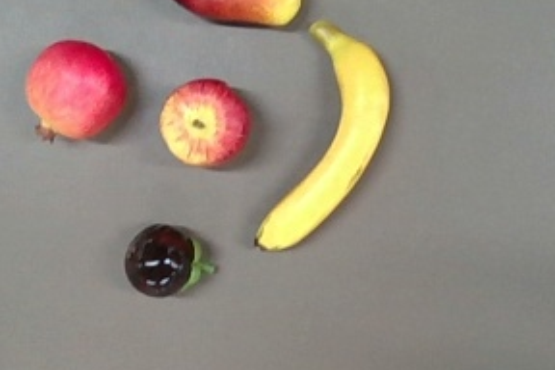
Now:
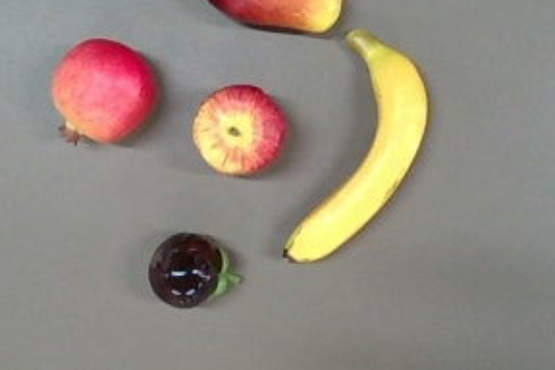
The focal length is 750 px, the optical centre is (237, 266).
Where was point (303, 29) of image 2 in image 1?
[265, 23]
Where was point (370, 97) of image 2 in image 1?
[334, 86]
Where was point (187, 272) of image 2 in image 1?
[160, 262]
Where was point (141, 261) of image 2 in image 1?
[118, 252]
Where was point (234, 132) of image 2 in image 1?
[197, 124]
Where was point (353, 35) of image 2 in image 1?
[316, 27]
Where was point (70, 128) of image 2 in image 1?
[45, 126]
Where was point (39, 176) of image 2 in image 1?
[21, 174]
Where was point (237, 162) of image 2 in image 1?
[203, 154]
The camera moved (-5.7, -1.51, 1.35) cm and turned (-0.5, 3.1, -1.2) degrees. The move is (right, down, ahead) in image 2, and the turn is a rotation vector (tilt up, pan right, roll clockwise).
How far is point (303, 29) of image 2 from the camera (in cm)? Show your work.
Same point in image 1: (265, 23)
Lens distortion: small
Without the rotation = (265, 23) rotated by (0.5, -3.1, 1.2) degrees = (230, 16)
Parallax in x = 230 − 303 = -73 px
Pixels from centre = 230 − 237 = -7 px
Depth = (focal length × move right − pixels from centre × move ahead) ÷ parallax = (750 × (-5.7) − (-7) × 1.35) ÷ (-73) = (-4275 − (-9.45)) ÷ (-73) = -4265.55 ÷ (-73) = 58.4 cm
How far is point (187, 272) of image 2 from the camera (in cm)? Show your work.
Same point in image 1: (160, 262)
Lens distortion: small
Without the rotation = (160, 262) rotated by (0.5, -3.1, 1.2) degrees = (119, 253)
Parallax in x = 119 − 187 = -68 px
Pixels from centre = 119 − 237 = -118 px
Depth = (focal length × move right − pixels from centre × move ahead) ÷ parallax = (750 × (-5.7) − (-118) × 1.35) ÷ (-68) = (-4275 − (-159.3)) ÷ (-68) = -4115.7 ÷ (-68) = 60.5 cm
